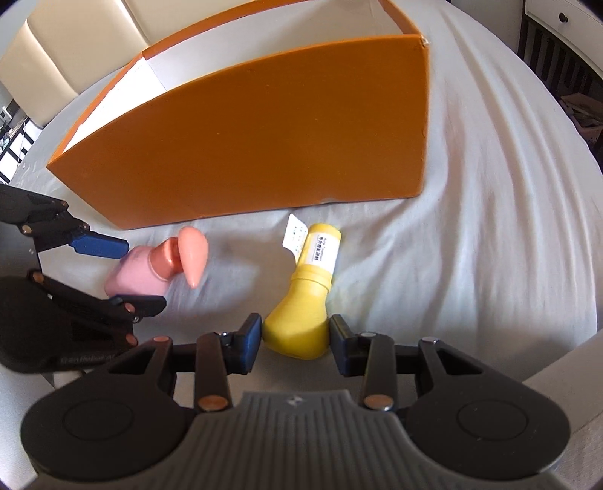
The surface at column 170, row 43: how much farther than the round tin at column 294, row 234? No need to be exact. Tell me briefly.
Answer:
I can't see the round tin here.
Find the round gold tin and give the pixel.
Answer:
This photo doesn't show any round gold tin.
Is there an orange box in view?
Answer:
Yes
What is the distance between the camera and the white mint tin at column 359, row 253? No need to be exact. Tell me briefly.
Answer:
I don't see any white mint tin in this image.
